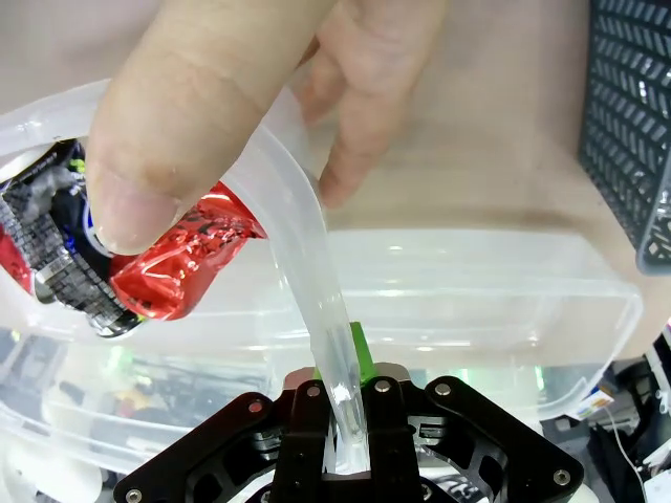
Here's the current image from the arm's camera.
- Distance (the point at column 463, row 36, the dark basket @ column 629, row 116) (metres): 0.126
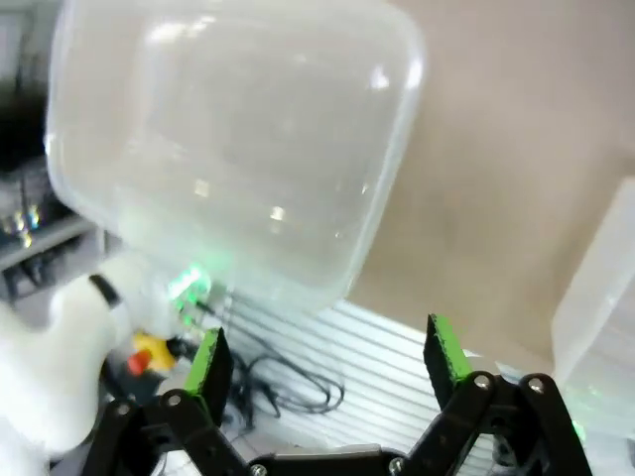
- Distance (the point at column 152, row 266, the point at column 320, row 32) (metres): 0.399
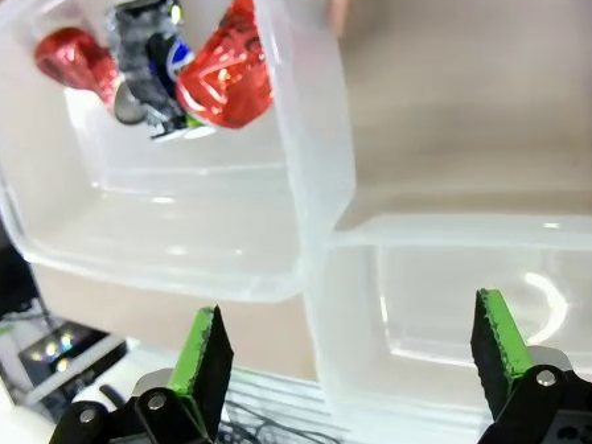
- Distance (the point at column 348, row 337, the point at column 533, row 90) (metres): 0.276
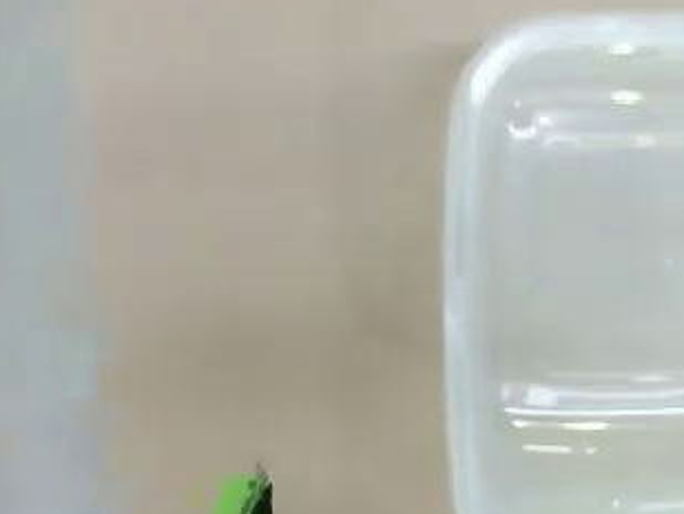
- Distance (the point at column 257, row 404, the point at column 23, row 499) (metres): 1.212
